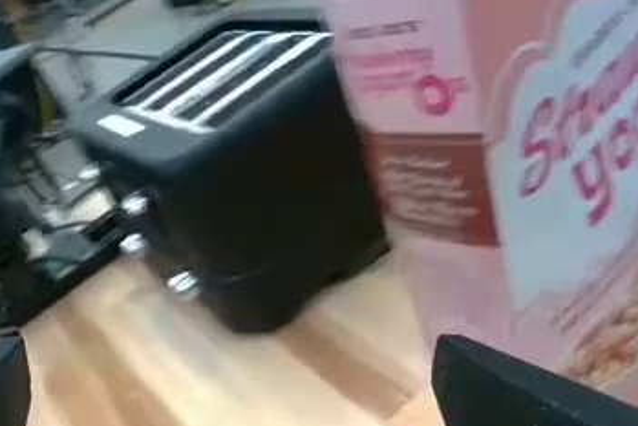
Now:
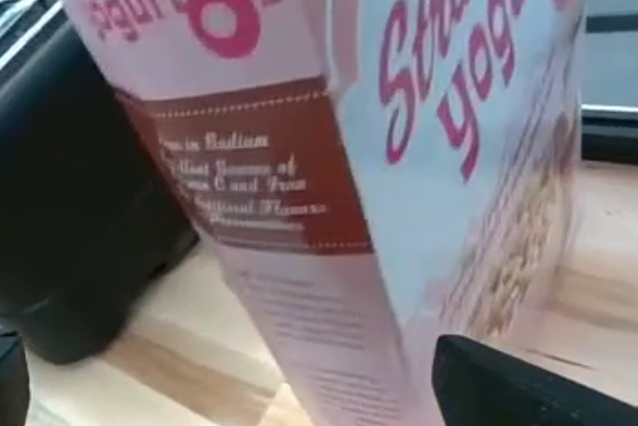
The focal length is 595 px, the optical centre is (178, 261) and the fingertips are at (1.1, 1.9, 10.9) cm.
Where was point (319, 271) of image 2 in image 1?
[463, 256]
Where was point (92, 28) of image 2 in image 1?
[358, 86]
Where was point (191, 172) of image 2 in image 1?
[394, 178]
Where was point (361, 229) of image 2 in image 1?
[493, 231]
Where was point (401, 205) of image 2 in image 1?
[529, 226]
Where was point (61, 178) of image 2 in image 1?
[280, 180]
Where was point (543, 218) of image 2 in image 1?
out of view
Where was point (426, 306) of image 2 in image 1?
[539, 307]
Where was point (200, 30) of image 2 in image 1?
[418, 99]
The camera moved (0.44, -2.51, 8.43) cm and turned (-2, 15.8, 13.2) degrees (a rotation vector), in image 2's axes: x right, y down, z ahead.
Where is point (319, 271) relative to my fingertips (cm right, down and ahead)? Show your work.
In image 1: (463, 256)
Lens distortion: small
Without the rotation = (463, 256) rotated by (2, -15.8, -13.2) degrees = (272, 195)
Shift in y = 195 - 271 = -76 px
Pixels from centre = 195 - 261 = -66 px
Depth = (focal length × move down - pixels from centre × move ahead) / shift = (595 × (-2.51) - (-66) × 8.43) / (-76) = (-1493.45 - (-556.38)) / (-76) = -937.07 / (-76) = 12.3 cm
Right of the camera = (x - centre x) × depth / focal length = (319 - 178) × 12.3 / 595 = 2.9 cm
Down from the camera = (y - centre y) × depth / focal length = (271 - 261) × 12.3 / 595 = 0.2 cm
From the fingertips = (right, down, depth) - fingertips = (2.9, 0.2, 12.3) - (1.1, 1.9, 10.9) = (1.8, -1.7, 1.4) cm
Would closing now pinch that exact spot? no
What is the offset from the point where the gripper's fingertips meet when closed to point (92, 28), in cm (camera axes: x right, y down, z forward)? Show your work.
In image 1: (358, 86)
Lens distortion: small
Without the rotation = (358, 86) rotated by (2, -15.8, -13.2) degrees = (146, 52)
Shift in x = 146 - 92 = 54 px
Pixels from centre = 146 - 178 = -32 px
Depth = (focal length × move right - pixels from centre × move ahead) / shift = (595 × 0.44 - (-32) × 8.43) / 54 = (261.8 - (-269.76)) / 54 = 531.56 / 54 = 9.8 cm
Right of the camera = (x - centre x) × depth / focal length = (92 - 178) × 9.8 / 595 = -1.4 cm
Down from the camera = (y - centre y) × depth / focal length = (28 - 261) × 9.8 / 595 = -3.8 cm
From the fingertips = (right, down, depth) - fingertips = (-1.4, -3.8, 9.8) - (1.1, 1.9, 10.9) = (-2.5, -5.7, -1.1) cm
Would closing now pinch that exact spot? no
